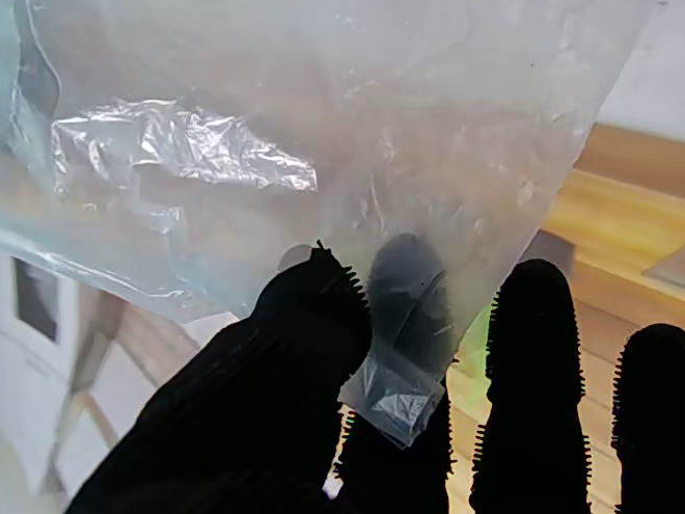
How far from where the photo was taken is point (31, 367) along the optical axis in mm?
974

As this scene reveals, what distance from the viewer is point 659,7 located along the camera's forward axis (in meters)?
0.341

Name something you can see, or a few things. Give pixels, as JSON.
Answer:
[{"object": "film", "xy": [203, 93]}]

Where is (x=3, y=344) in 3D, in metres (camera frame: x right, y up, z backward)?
(-0.589, -0.155, -1.030)

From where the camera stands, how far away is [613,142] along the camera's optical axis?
0.365m

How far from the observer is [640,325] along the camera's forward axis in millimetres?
341

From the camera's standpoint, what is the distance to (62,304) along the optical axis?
0.912m

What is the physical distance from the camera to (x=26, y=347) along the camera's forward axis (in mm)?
983

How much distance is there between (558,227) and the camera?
0.384 meters

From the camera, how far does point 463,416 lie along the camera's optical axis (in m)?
0.414
